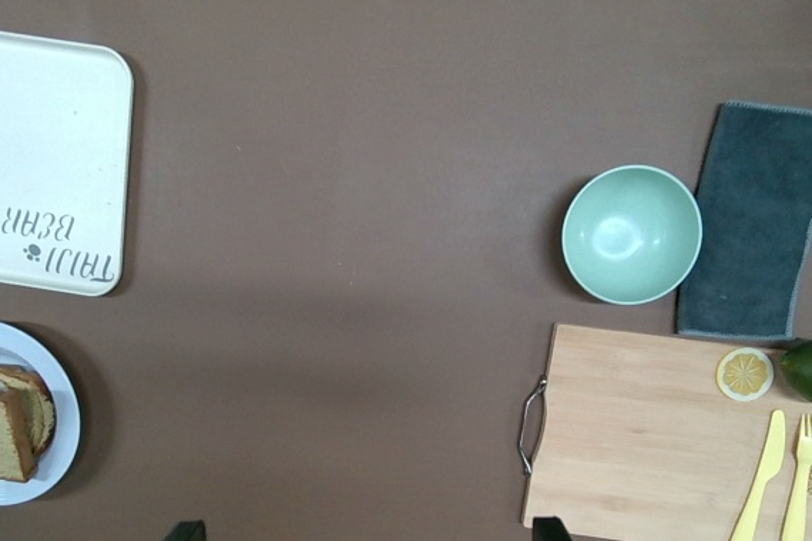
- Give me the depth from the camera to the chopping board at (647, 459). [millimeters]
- 603 millimeters
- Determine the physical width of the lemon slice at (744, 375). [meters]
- 0.059 meters
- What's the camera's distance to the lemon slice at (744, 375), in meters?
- 0.581 meters
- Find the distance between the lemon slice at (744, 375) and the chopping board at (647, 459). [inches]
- 5.3 inches
